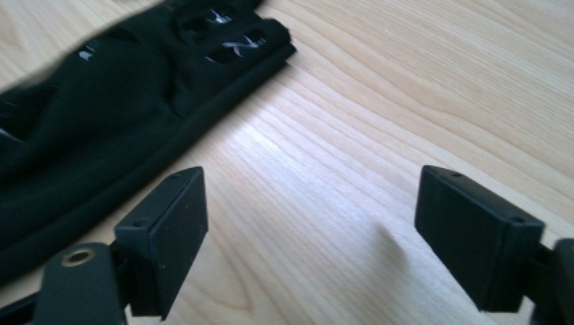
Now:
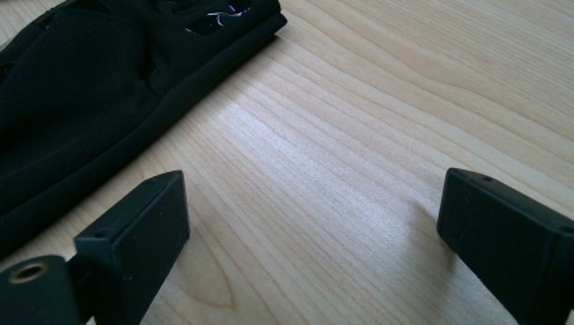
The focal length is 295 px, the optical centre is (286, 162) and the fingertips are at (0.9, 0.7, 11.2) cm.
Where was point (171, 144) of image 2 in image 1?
[192, 161]
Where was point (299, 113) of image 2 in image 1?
[307, 135]
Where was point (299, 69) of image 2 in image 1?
[307, 95]
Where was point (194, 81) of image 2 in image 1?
[213, 105]
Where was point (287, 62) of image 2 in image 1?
[296, 88]
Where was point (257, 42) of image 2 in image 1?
[270, 69]
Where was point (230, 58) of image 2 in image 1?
[246, 85]
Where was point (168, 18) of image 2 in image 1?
[191, 47]
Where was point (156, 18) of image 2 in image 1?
[180, 48]
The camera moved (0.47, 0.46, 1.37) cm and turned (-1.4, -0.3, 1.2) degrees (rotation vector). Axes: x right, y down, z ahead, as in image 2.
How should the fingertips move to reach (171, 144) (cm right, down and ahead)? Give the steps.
Match in image 1: (192, 161)
Lens distortion: small
Without the rotation = (192, 161) rotated by (1.4, 0.3, -1.2) degrees = (194, 156)
Disparity in x = 194 - 171 = 23 px
Pixels from centre = 194 - 286 = -92 px
Depth = (focal length * move right - pixels from centre * move ahead) / disparity = (295 * 0.47 - (-92) * 1.37) / 23 = (138.65 - (-126.04)) / 23 = 264.69 / 23 = 11.5 cm
Right of the camera = (x - centre x) * depth / focal length = (171 - 286) * 11.5 / 295 = -4.5 cm
Down from the camera = (y - centre y) * depth / focal length = (144 - 162) * 11.5 / 295 = -0.7 cm
From the fingertips = (right, down, depth) - fingertips = (-4.5, -0.7, 11.5) - (0.9, 0.7, 11.2) = (-5.4, -1.4, 0.3) cm
Is that point where the fingertips would close? no
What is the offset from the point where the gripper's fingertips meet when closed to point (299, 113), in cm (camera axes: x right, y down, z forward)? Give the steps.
Match in image 1: (307, 135)
Lens distortion: small
Without the rotation = (307, 135) rotated by (1.4, 0.3, -1.2) degrees = (308, 127)
Disparity in y = 127 - 113 = 14 px
Pixels from centre = 127 - 162 = -35 px
Depth = (focal length * move down - pixels from centre * move ahead) / disparity = (295 * 0.46 - (-35) * 1.37) / 14 = (135.7 - (-47.95)) / 14 = 183.65 / 14 = 13.1 cm
Right of the camera = (x - centre x) * depth / focal length = (299 - 286) * 13.1 / 295 = 0.6 cm
Down from the camera = (y - centre y) * depth / focal length = (113 - 162) * 13.1 / 295 = -2.2 cm
From the fingertips = (right, down, depth) - fingertips = (0.6, -2.2, 13.1) - (0.9, 0.7, 11.2) = (-0.3, -2.9, 1.9) cm
Is that point where the fingertips would close? no
